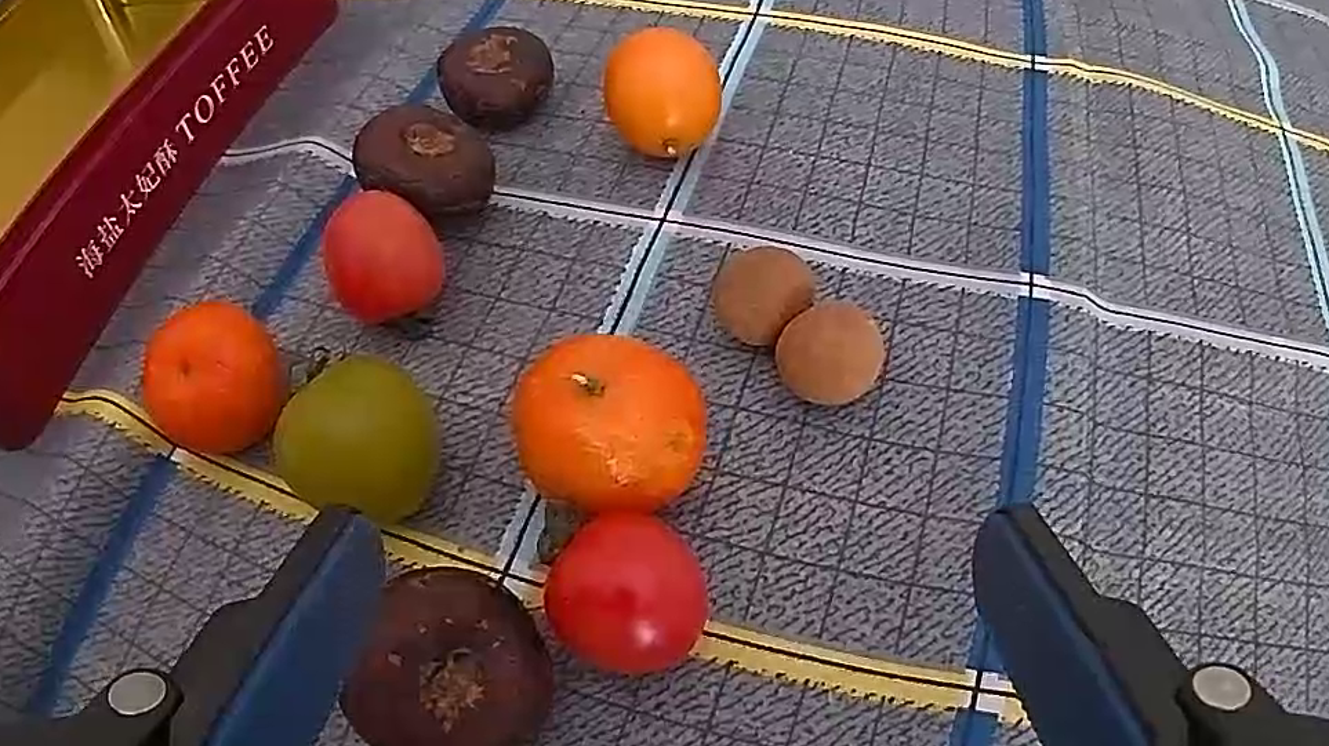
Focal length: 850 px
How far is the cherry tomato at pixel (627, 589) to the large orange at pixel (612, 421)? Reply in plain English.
A straight line from the cherry tomato at pixel (627, 589) to the large orange at pixel (612, 421) would be 0.034 m long.
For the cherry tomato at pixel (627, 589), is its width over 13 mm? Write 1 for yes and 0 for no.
1
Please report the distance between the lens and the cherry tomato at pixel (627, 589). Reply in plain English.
Seen from the camera, the cherry tomato at pixel (627, 589) lies at a depth of 0.148 m.
